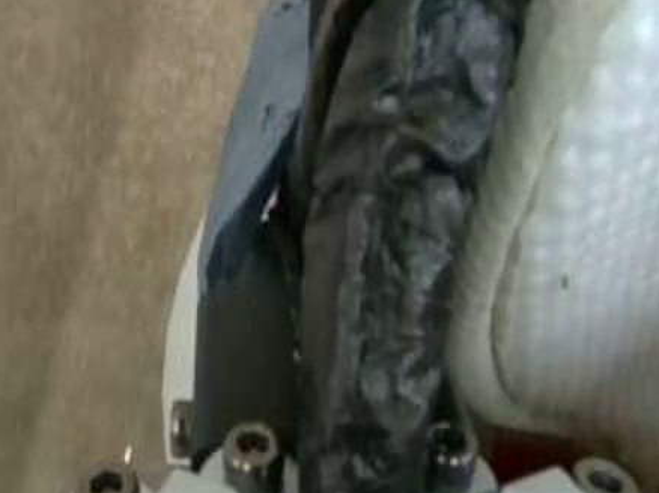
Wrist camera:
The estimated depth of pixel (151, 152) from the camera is 528 millimetres.
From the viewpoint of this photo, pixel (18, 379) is 452 millimetres away.
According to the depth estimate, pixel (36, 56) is 540 millimetres from the camera.
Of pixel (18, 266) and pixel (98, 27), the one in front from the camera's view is pixel (18, 266).
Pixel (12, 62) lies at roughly 534 millimetres from the camera.
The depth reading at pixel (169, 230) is 509 millimetres.
